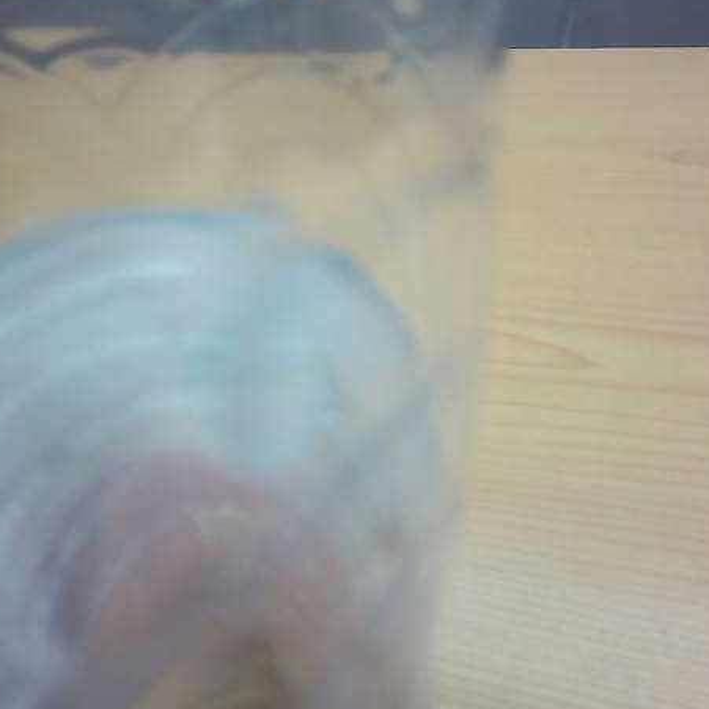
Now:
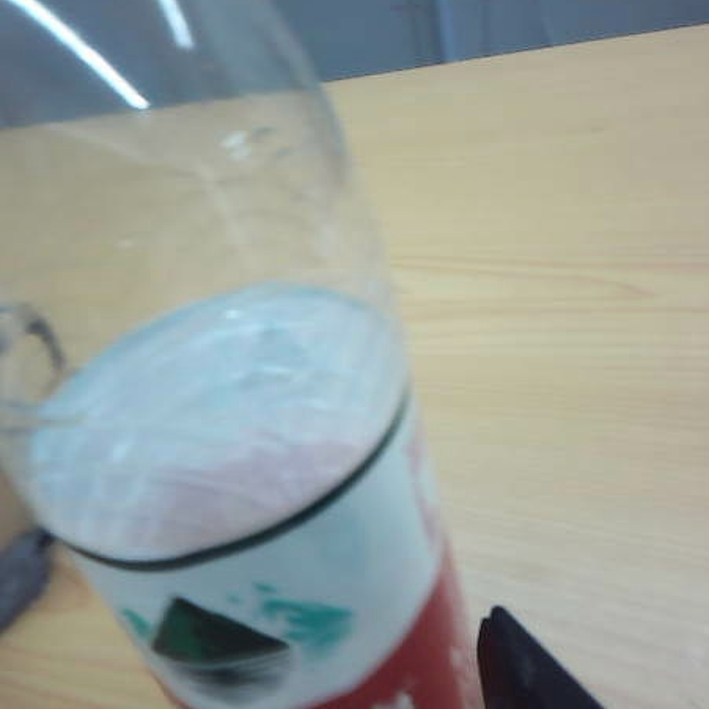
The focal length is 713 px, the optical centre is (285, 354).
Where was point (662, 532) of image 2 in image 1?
[659, 699]
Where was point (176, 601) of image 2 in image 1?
moved
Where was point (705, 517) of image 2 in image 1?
[703, 679]
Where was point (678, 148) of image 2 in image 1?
[590, 190]
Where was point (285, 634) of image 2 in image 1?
out of view
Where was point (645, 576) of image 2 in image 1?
out of view
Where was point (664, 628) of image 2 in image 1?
out of view
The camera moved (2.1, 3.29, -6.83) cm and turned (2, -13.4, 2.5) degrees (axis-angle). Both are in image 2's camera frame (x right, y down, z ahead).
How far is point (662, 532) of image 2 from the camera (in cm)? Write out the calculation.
Match in image 1: (659, 699)
Lens distortion: small
Without the rotation = (659, 699) rotated by (-2, 13.4, -2.5) degrees = (937, 772)
Parallax in x = 937 - 662 = 275 px
Pixels from centre = 937 - 285 = 652 px
Depth = (focal length · move right - pixels from centre · move ahead) / parallax = (713 · 2.1 - 652 · (-6.83)) / 275 = (1497.3 - (-4453.16)) / 275 = 5950.46 / 275 = 21.6 cm
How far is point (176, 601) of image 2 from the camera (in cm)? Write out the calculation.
Match in image 1: it moved, so can't triangulate
Depth ≈ 9.6 cm
